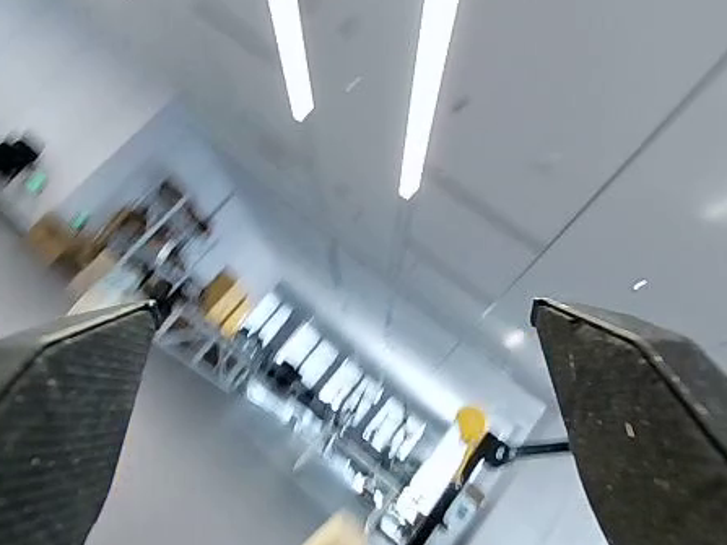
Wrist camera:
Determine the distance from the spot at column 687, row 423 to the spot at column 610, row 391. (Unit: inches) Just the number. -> 0.6
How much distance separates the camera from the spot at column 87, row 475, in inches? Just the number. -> 2.8
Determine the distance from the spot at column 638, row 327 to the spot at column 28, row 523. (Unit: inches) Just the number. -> 3.5
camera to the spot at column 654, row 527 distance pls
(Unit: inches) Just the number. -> 2.5
